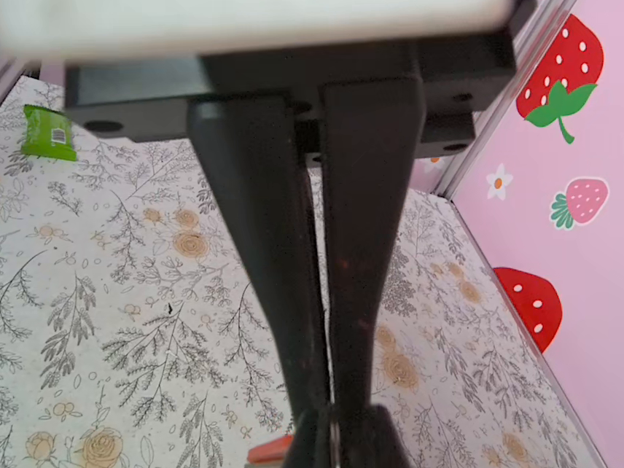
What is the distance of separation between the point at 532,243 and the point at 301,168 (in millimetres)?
750

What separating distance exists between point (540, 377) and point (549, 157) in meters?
0.318

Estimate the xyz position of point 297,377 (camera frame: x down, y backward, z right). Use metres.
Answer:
(0.027, -0.106, -0.003)

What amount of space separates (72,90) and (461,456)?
1.679 ft

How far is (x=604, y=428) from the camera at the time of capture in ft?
2.024

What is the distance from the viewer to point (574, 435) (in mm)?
597

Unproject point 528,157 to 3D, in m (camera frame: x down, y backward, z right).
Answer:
(-0.123, -0.792, 0.365)

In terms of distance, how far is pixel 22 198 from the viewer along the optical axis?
518mm

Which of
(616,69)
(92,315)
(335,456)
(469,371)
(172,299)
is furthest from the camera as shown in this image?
(616,69)

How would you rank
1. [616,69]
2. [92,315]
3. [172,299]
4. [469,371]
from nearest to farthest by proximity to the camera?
[92,315] → [172,299] → [469,371] → [616,69]

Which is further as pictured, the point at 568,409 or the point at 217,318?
the point at 568,409

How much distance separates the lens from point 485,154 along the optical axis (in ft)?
2.895

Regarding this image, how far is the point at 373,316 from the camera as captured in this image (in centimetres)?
10.3

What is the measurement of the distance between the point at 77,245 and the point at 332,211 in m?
0.468

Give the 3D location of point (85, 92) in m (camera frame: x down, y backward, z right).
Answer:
(-0.026, -0.095, -0.044)

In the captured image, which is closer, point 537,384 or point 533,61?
point 537,384

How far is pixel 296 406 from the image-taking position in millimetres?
110

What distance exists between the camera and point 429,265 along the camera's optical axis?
732mm

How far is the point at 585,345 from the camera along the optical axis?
2.161ft

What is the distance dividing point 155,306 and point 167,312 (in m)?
0.012

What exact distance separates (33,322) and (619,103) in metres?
0.738

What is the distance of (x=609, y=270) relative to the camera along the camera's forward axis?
2.099ft

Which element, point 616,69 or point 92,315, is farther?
point 616,69
